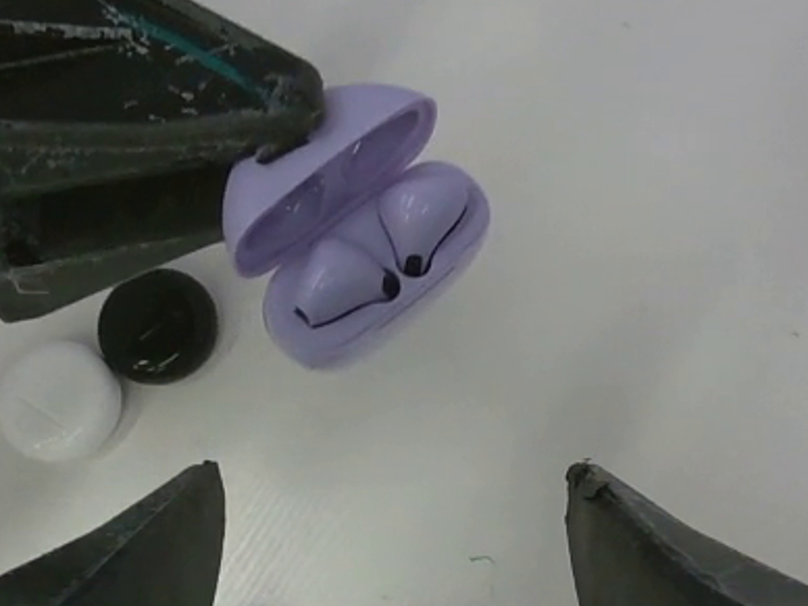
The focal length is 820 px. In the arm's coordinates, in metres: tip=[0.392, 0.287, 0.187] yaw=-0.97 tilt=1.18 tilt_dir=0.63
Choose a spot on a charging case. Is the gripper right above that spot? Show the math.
Charging case: at (363, 219)
Spot straight below the gripper: (422, 556)
Gap right in the image: about -0.005 m
Gap up in the image: about 0.046 m
Image right, in the arm's axes = (cos(yaw), sin(yaw)) = (cos(-0.97), sin(-0.97)) = (0.565, -0.825)
Image up, in the arm's axes = (-sin(yaw), cos(yaw)) = (0.825, 0.565)
Move = gap right * image right + gap up * image up = -0.005 * (0.565, -0.825) + 0.046 * (0.825, 0.565) = (0.035, 0.030) m
Target = tip + move = (0.392, 0.287) + (0.035, 0.030) = (0.427, 0.317) m
Distance to move = sqrt(0.035^2 + 0.030^2) = 0.046 m
Lined up (within 0.02 m)? 0.046 >= 0.02, so no
